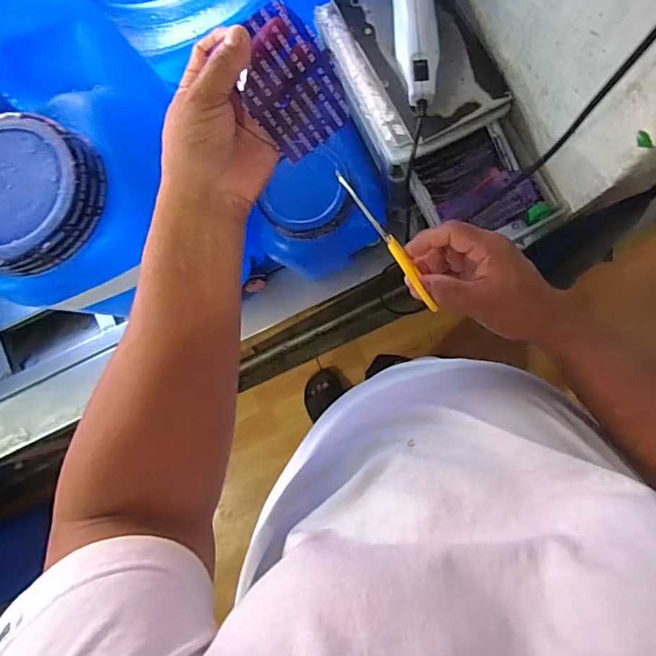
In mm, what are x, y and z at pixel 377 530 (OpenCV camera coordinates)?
(32, 112, 293)

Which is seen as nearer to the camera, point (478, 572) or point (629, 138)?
point (478, 572)

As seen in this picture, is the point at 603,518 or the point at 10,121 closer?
the point at 603,518

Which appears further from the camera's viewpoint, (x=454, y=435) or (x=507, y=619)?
(x=454, y=435)

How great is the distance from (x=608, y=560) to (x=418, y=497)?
0.353 feet

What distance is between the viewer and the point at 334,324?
4.822 feet

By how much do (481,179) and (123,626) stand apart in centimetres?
51.5

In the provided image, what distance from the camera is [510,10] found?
407mm

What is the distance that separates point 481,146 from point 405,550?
1.507 feet

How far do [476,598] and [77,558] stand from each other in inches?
8.00

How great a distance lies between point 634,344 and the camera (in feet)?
4.698

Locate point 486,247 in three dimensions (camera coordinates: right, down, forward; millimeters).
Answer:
(125, -65, 356)

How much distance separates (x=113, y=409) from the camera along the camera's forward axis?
31.8 cm

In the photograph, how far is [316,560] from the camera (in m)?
0.249

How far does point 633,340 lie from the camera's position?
143.3cm

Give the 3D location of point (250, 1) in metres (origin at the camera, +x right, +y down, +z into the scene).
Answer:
(-0.107, -0.480, 0.669)

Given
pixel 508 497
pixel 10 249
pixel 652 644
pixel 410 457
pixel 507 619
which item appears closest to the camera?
pixel 652 644

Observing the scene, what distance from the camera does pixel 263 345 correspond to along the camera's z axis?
1492mm

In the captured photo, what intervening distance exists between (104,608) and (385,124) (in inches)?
18.36

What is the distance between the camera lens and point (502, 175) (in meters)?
0.537

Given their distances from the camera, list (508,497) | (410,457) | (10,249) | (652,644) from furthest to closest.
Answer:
(10,249) > (410,457) > (508,497) > (652,644)

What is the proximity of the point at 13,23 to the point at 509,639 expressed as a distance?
1.889 ft

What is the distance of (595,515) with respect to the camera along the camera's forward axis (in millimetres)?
259
